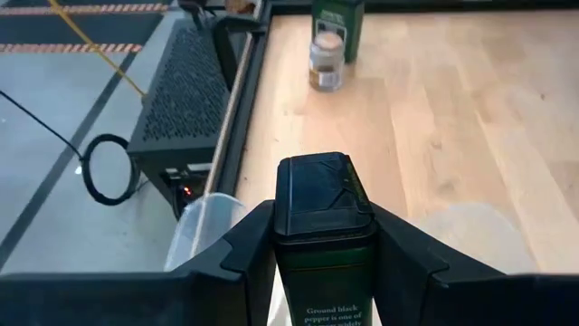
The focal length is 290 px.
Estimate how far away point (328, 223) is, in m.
0.083
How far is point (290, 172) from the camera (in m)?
0.106
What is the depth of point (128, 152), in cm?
68.5
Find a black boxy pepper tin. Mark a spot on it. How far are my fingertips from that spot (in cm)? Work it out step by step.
Where the fingertips would meet: pixel (319, 217), depth ≈ 11.0 cm
Black boxy pepper tin: pixel (324, 222), depth ≈ 8.4 cm
Forward = object depth - fingertip depth = 8.4 - 11.0 = -2.6 cm
Right of the fingertips ≈ -0.1 cm
Down from the fingertips ≈ -0.3 cm
Straight-line distance = sqrt(forward^2 + right^2 + down^2) = sqrt((-2.6)^2 + (-0.1)^2 + (-0.3)^2) = 2.6 cm
